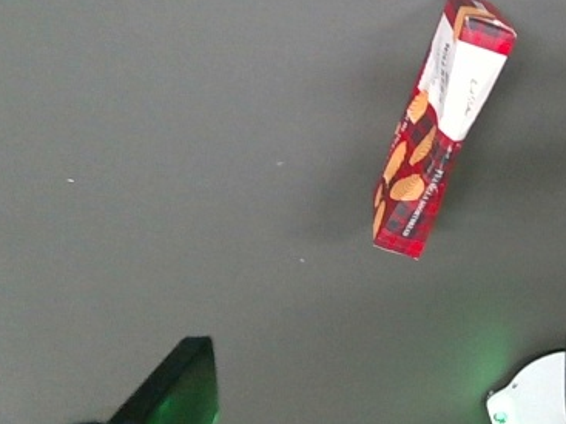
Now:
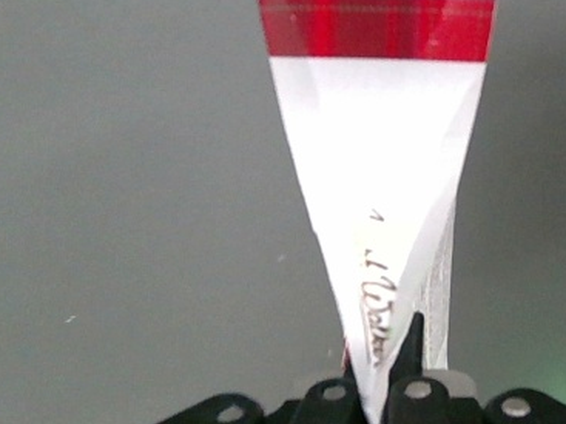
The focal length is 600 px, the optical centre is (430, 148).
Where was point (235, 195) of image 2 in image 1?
[253, 97]
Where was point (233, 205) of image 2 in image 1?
[249, 106]
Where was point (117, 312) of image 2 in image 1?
[118, 183]
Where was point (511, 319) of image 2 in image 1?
[469, 262]
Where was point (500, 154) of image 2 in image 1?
[494, 112]
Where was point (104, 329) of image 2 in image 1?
[101, 196]
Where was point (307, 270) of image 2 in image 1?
[301, 180]
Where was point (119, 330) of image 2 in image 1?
[115, 201]
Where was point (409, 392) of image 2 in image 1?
on the gripper
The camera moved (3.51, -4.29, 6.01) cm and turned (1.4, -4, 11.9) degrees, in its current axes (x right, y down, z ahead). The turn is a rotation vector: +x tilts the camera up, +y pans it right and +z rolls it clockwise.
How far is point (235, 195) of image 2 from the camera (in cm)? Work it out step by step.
Same point in image 1: (253, 97)
Lens distortion: small
With the camera's turn undone = (253, 97) rotated by (-1.4, 4, -11.9) degrees = (293, 145)
Shift in x = 293 − 235 = 58 px
Pixels from centre = 293 − 430 = -137 px
Depth = (focal length × move right − pixels from centre × move ahead) / shift = (600 × 3.51 − (-137) × 6.01) / 58 = (2106 − (-823.37)) / 58 = 2929.37 / 58 = 50.5 cm
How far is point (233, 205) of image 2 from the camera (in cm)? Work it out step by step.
Same point in image 1: (249, 106)
Lens distortion: small
With the camera's turn undone = (249, 106) rotated by (-1.4, 4, -11.9) degrees = (291, 154)
Shift in x = 291 − 233 = 58 px
Pixels from centre = 291 − 430 = -139 px
Depth = (focal length × move right − pixels from centre × move ahead) / shift = (600 × 3.51 − (-139) × 6.01) / 58 = (2106 − (-835.39)) / 58 = 2941.39 / 58 = 50.7 cm
